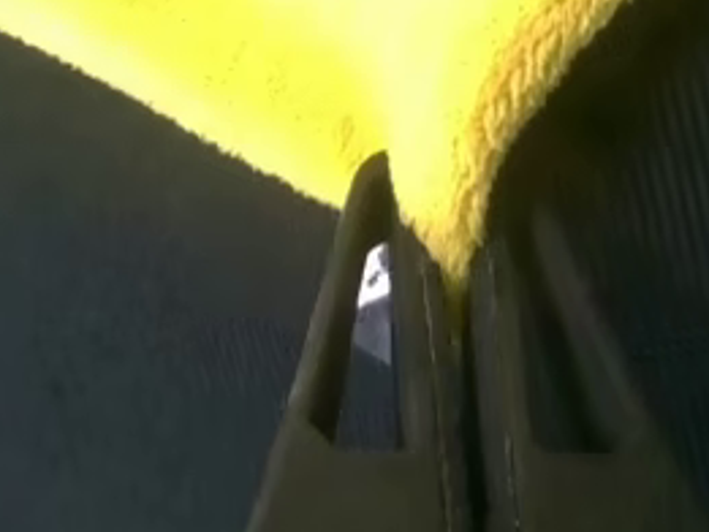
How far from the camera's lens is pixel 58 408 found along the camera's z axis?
18.5cm

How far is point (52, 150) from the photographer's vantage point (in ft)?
0.537

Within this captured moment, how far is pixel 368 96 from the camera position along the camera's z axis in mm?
128

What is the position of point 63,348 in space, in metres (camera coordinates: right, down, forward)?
(-0.058, 0.016, 0.179)

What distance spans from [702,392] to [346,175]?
6.1cm

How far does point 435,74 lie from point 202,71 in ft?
0.152

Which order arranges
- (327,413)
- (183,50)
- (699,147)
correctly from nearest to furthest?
(327,413)
(699,147)
(183,50)

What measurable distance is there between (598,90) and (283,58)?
0.048 m

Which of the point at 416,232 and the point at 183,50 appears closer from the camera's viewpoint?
the point at 416,232

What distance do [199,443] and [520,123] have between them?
0.095m

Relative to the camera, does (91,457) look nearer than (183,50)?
No

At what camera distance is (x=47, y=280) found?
0.175m

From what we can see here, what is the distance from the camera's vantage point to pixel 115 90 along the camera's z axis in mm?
154

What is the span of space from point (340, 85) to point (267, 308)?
0.044m

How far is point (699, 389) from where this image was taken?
0.420ft

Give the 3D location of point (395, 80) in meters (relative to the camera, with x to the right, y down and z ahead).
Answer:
(0.006, -0.026, 0.121)

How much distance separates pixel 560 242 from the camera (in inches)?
3.90

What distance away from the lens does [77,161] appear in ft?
0.532

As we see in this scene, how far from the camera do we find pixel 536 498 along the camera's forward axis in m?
0.075

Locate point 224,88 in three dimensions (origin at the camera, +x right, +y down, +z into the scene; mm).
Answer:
(-21, -29, 142)

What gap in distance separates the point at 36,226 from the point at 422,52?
0.301 ft

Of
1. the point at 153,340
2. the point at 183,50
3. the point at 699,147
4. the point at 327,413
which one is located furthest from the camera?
the point at 153,340

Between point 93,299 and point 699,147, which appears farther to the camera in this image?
point 93,299
